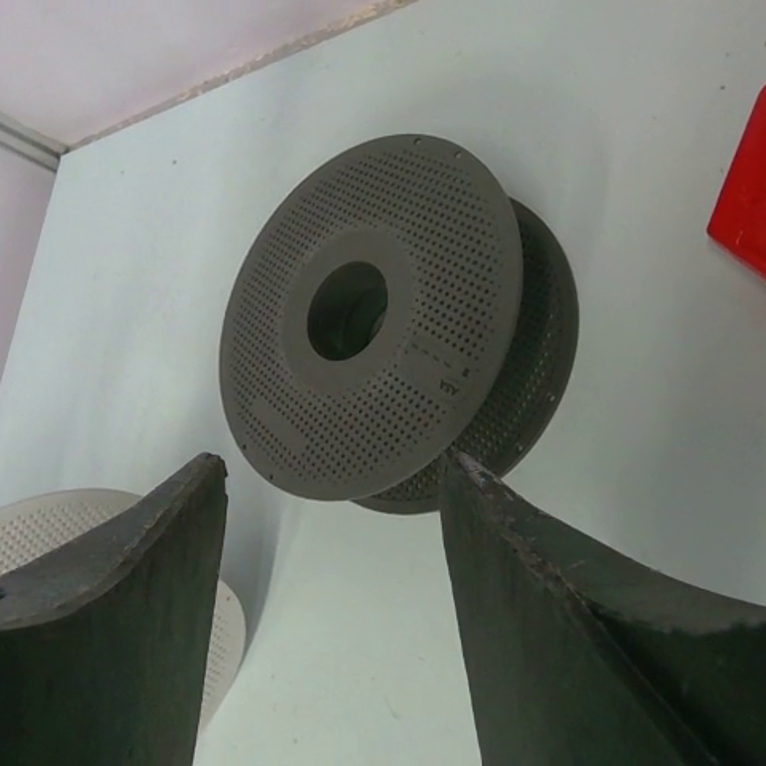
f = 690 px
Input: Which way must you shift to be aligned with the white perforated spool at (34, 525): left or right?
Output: left
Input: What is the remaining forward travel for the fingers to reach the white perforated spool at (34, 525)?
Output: 0.094 m
